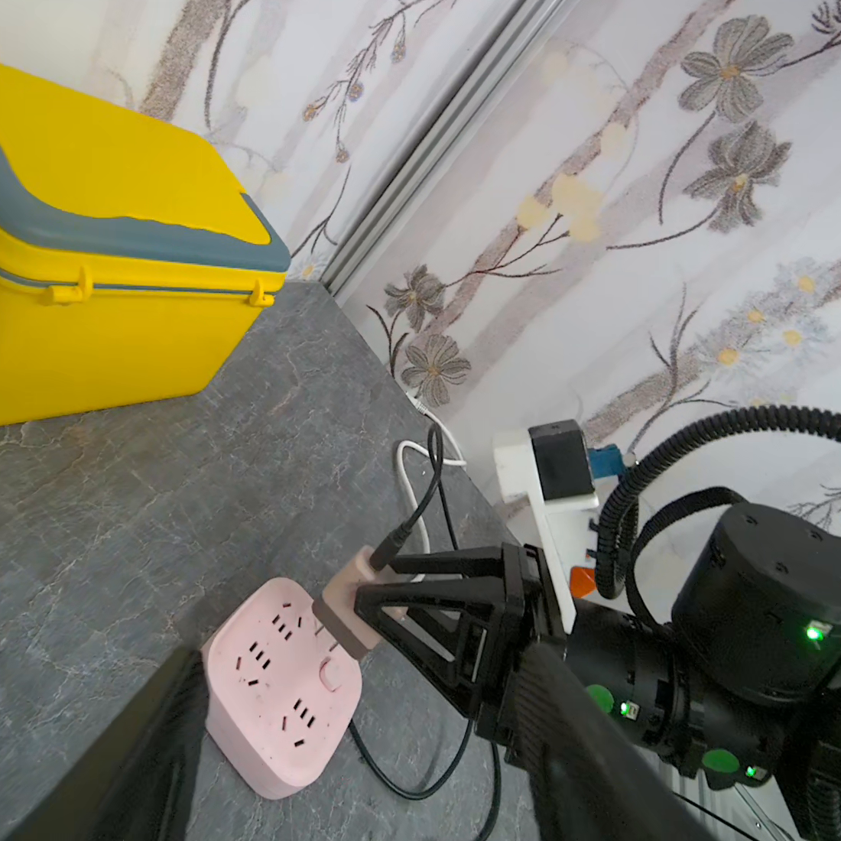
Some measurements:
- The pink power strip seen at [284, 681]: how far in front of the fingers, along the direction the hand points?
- The pink power strip seen at [284, 681]: 0.145 meters.
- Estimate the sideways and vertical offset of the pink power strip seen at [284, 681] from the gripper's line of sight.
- 0.044 meters left and 0.214 meters down should do it.
